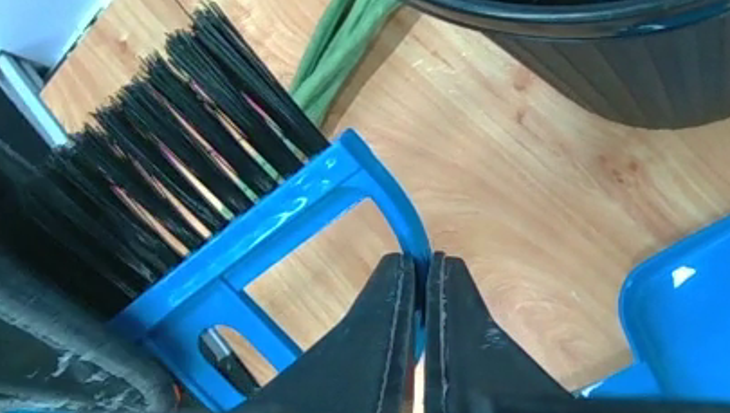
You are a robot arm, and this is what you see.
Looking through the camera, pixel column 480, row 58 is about 50.7 centimetres away.
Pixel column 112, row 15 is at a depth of 65.4 centimetres.
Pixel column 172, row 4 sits 62.8 centimetres from the camera.
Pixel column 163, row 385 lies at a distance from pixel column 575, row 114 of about 37.3 centimetres.
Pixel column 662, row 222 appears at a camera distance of 44.6 centimetres.
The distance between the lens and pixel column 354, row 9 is 52.6 centimetres.
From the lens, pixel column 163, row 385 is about 15.7 centimetres away.
